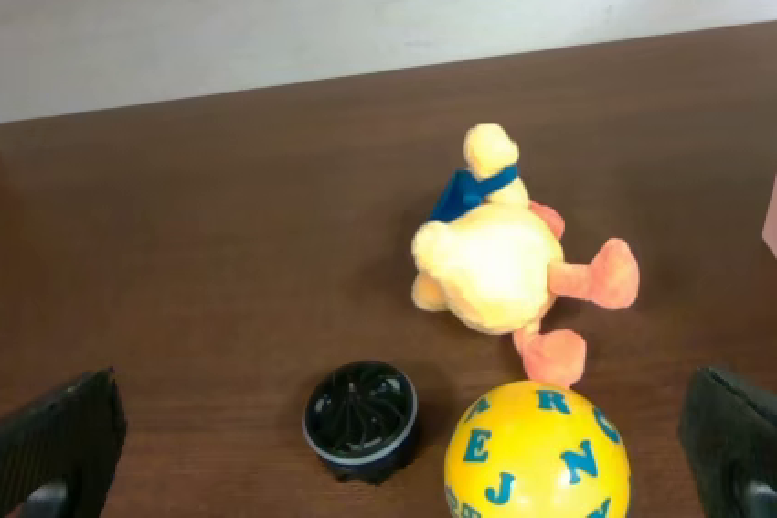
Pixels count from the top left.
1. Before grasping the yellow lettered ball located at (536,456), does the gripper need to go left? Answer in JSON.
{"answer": false}
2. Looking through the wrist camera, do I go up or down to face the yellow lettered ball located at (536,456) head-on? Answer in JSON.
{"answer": "down"}
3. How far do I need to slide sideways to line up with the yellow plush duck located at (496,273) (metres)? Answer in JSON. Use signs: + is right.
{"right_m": 0.043}
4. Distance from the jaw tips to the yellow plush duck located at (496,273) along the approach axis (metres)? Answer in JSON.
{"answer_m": 0.168}
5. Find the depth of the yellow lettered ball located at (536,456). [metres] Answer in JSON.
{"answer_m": 0.206}
